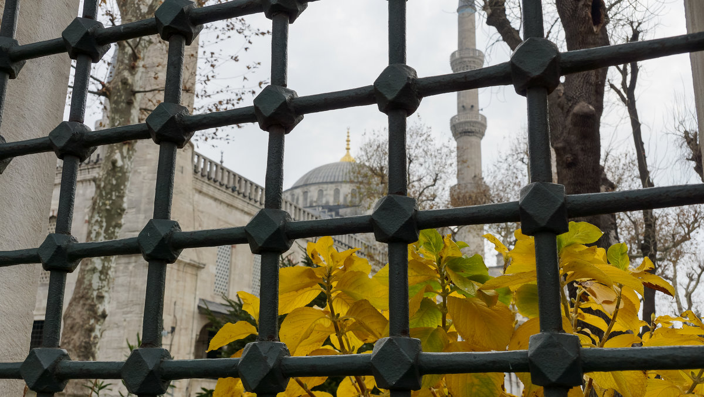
Operator: Does pixel (622, 306) or pixel (39, 28) sit farther from the camera?
Robot: pixel (39, 28)
Operator: Estimate depth: the green leaf at (578, 235). A rough figure will do.
Robot: 2.0m
Operator: How far off is pixel (39, 28) from the green leaf at (578, 235)? A rough figure will do.
Robot: 1.8m
Operator: what is distance of pixel (467, 316) to the camera
A rough figure will do.
Robot: 2.0m
